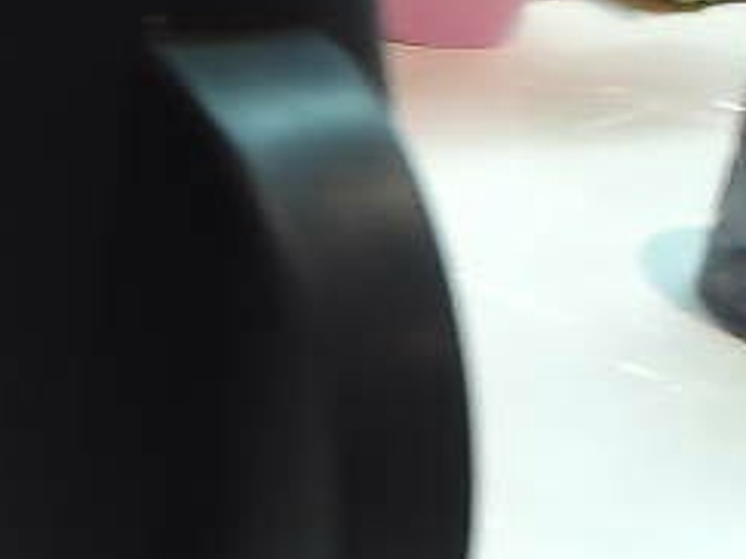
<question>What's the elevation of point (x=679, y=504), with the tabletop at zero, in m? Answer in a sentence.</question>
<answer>Measured up from the tabletop, point (x=679, y=504) is at 0.000 m.</answer>
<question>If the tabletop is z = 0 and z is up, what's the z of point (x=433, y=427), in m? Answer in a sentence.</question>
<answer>Relative to the tabletop, the height of point (x=433, y=427) is 0.117 m.</answer>
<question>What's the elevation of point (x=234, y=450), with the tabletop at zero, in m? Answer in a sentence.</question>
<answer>Measured up from the tabletop, point (x=234, y=450) is at 0.088 m.</answer>
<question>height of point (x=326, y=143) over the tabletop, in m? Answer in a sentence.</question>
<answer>Point (x=326, y=143) is 0.143 m above the tabletop.</answer>
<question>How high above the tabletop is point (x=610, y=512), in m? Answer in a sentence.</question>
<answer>Measured up from the tabletop, point (x=610, y=512) is at 0.000 m.</answer>
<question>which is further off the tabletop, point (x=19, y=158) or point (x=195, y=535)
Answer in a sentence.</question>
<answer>Of point (x=19, y=158) and point (x=195, y=535), point (x=19, y=158) is higher.</answer>
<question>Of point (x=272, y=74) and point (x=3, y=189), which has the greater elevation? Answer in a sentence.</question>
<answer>Of point (x=272, y=74) and point (x=3, y=189), point (x=272, y=74) is higher.</answer>
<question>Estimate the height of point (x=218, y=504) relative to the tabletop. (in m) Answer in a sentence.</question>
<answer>Point (x=218, y=504) is 0.078 m above the tabletop.</answer>
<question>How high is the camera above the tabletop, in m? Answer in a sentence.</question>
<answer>The camera is 0.222 m above the tabletop.</answer>
